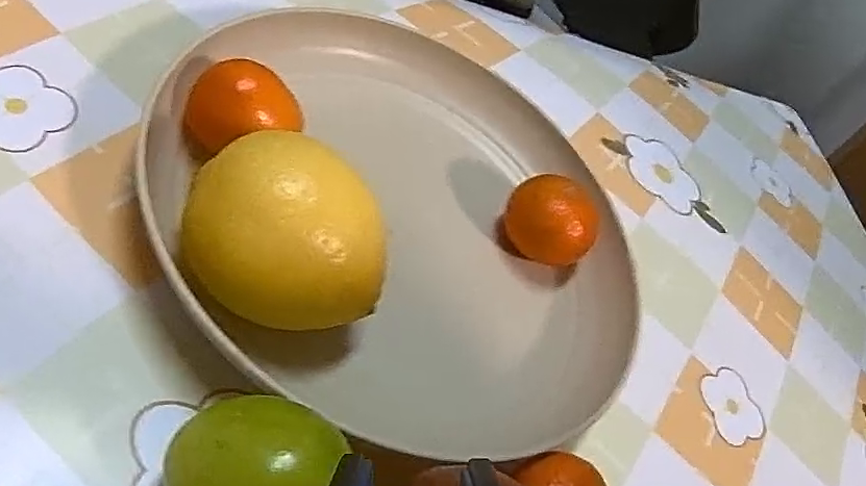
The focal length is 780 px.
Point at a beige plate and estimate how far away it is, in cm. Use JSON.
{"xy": [493, 356], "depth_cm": 27.9}
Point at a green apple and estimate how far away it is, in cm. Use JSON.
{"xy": [245, 450], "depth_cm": 17.7}
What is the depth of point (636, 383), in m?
0.31
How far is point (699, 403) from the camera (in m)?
0.32
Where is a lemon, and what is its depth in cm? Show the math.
Position in the image: (285, 233)
Edge pixels: (181, 230), (385, 230)
Size in pixels = 385 − 181 = 204 px
Physical size ≈ 5.8 cm
Distance = focal length × physical size ÷ size in pixels = 780 × 5.8 ÷ 204 = 22.2 cm
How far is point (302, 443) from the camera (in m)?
0.18
